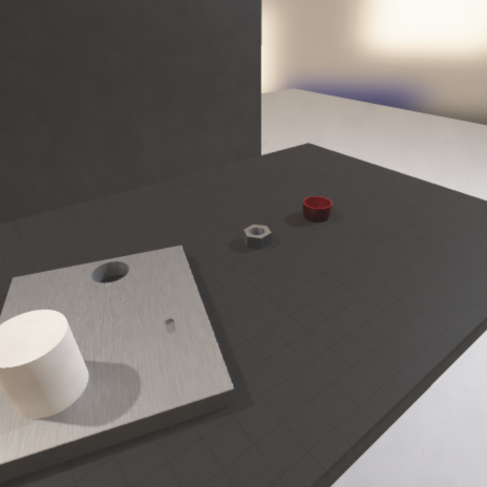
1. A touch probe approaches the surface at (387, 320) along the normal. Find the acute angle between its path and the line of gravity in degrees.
Approximately 0°
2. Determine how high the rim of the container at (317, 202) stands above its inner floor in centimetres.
Approximately 1.8 cm
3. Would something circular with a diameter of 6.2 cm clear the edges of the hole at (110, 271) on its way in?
No
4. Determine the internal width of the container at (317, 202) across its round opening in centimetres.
Approximately 3.8 cm
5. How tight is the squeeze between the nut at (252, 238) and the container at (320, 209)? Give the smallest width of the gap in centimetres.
Approximately 7.3 cm
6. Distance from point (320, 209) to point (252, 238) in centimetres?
Approximately 11.5 cm
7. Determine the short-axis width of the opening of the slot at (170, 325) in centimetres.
Approximately 0.8 cm
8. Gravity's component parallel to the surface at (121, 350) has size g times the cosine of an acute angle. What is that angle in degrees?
Approximately 90°
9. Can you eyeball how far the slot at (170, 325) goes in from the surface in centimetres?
Approximately 0.4 cm
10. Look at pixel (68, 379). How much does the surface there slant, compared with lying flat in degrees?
Approximately 90°
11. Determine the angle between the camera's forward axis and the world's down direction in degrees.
Approximately 58°
